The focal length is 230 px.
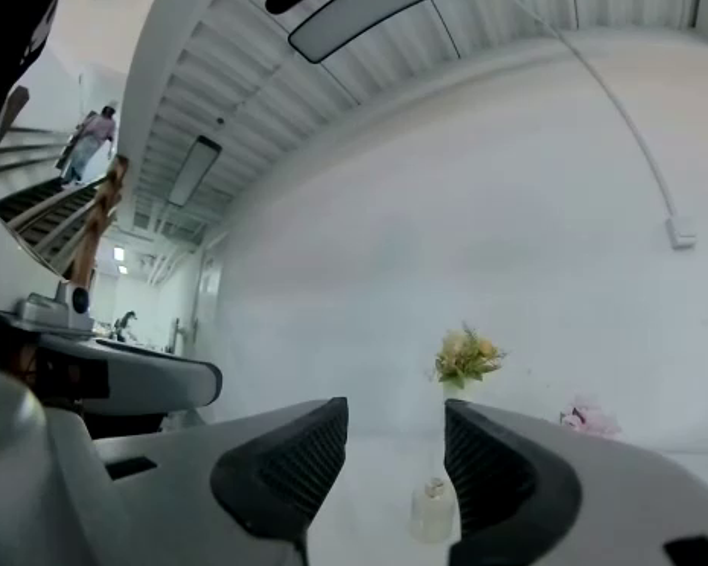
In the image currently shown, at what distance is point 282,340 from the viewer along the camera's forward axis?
49.44 inches

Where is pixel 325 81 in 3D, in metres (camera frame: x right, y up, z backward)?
(-0.237, 1.292, -1.210)

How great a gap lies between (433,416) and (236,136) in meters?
2.318

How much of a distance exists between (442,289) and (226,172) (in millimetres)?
2465

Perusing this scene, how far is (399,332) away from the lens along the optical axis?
31.57 inches

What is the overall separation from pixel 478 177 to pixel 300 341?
1.087 meters

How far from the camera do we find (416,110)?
99.7 centimetres

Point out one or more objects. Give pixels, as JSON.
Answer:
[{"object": "container", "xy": [431, 511]}]

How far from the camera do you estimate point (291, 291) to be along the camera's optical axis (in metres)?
1.290

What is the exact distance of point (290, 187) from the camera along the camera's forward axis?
1.621 m

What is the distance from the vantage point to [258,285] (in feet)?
5.183

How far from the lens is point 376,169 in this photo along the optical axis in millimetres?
1068

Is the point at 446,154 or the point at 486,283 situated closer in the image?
the point at 486,283

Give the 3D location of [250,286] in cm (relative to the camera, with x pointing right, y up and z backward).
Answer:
(-75.9, -2.9, -165.5)

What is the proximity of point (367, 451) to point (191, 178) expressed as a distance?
7.508ft

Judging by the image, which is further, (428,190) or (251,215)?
(251,215)

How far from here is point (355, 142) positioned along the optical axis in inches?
49.16
